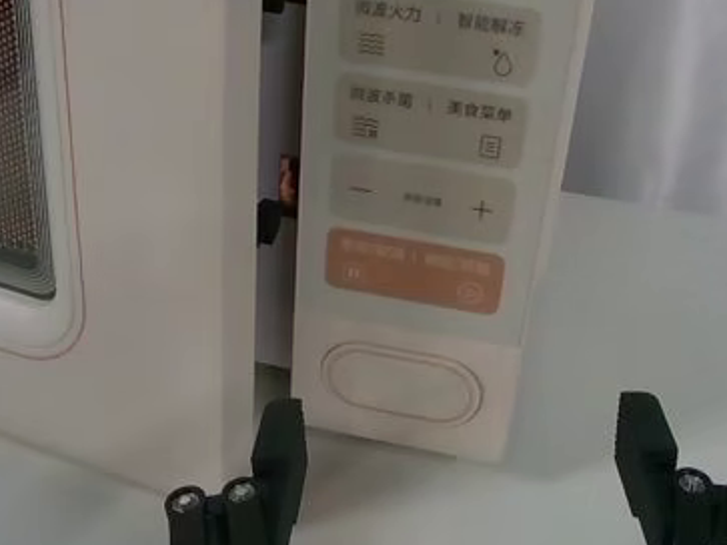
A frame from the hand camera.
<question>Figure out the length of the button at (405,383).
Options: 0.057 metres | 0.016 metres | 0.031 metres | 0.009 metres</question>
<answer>0.057 metres</answer>
